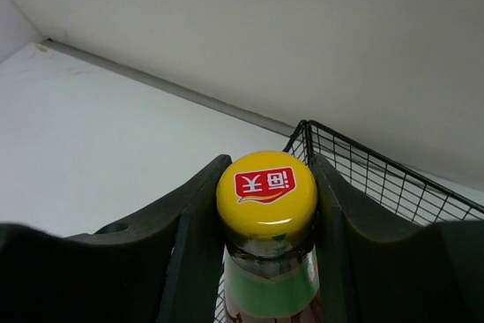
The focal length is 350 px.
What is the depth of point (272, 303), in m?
0.126
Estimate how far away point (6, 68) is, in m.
0.712
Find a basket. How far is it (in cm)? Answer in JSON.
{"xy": [408, 202], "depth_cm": 44.0}
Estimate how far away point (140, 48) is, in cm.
60.5
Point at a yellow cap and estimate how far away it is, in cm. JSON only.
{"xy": [267, 192], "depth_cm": 10.6}
